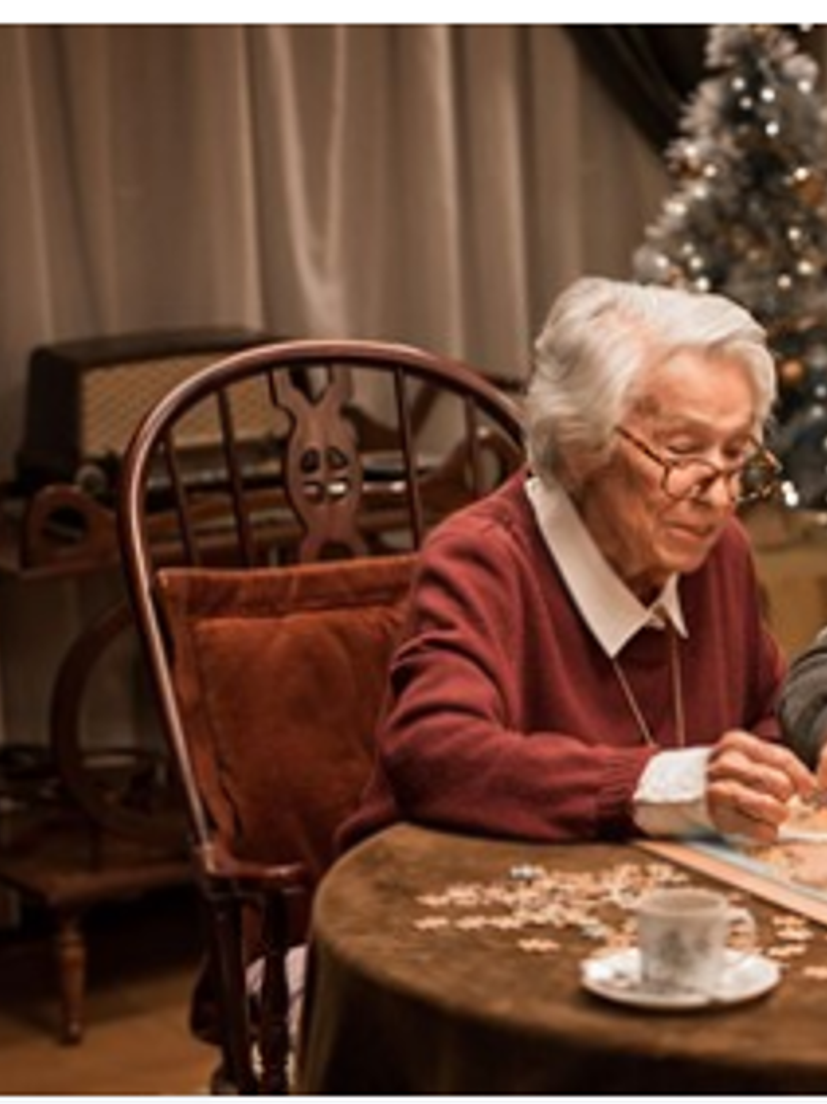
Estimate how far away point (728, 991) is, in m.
2.287
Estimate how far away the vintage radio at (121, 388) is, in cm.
466.4
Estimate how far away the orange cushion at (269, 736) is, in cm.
317.2
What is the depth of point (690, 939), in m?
2.266
